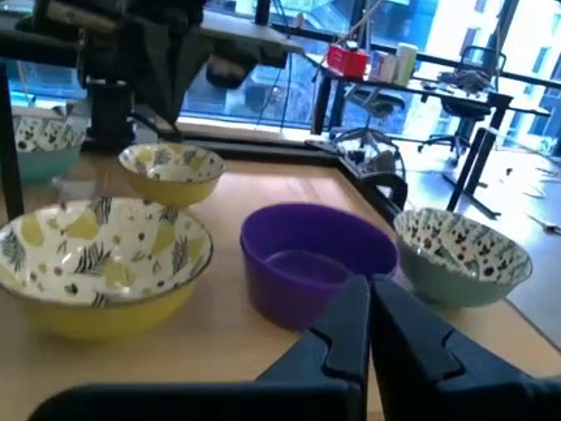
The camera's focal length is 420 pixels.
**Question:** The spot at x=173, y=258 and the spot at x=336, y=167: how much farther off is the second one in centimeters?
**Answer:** 44.1

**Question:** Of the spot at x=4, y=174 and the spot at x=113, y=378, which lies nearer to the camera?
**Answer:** spot at x=113, y=378

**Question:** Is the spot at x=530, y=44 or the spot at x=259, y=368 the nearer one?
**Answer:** spot at x=259, y=368

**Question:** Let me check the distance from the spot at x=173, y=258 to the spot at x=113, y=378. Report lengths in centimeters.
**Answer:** 8.8

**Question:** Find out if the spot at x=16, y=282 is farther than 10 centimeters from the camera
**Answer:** yes

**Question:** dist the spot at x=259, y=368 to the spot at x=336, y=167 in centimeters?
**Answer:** 52.9

